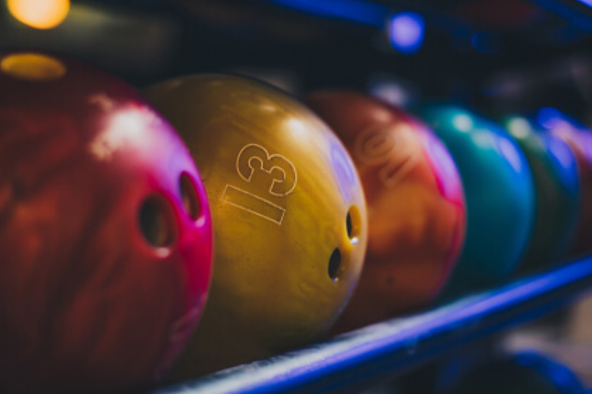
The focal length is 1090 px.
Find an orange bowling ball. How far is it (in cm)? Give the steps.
Location: (397, 205)
Endpoints: (380, 100), (414, 307)
Apparent span = √((414 - 380)² + (307 - 100)²) = 210 px
Physical span ≈ 19.9 cm
Depth = focal length × physical span / apparent span = 1090 × 19.9 / 210 = 103.3 cm
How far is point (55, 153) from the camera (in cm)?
74.1
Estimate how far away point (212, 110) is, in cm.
90.7
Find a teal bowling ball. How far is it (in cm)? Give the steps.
Location: (486, 195)
Endpoints: (471, 112), (500, 280)
Apparent span = √((500 - 471)² + (280 - 112)²) = 170 px
Physical span ≈ 18.6 cm
Depth = focal length × physical span / apparent span = 1090 × 18.6 / 170 = 119.3 cm
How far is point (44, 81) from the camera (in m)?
0.779
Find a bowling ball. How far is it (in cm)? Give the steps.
Location: (267, 216)
Endpoints: (247, 81), (287, 349)
Apparent span = √((287 - 247)² + (349 - 81)²) = 271 px
Physical span ≈ 22.2 cm
Depth = focal length × physical span / apparent span = 1090 × 22.2 / 271 = 89.3 cm
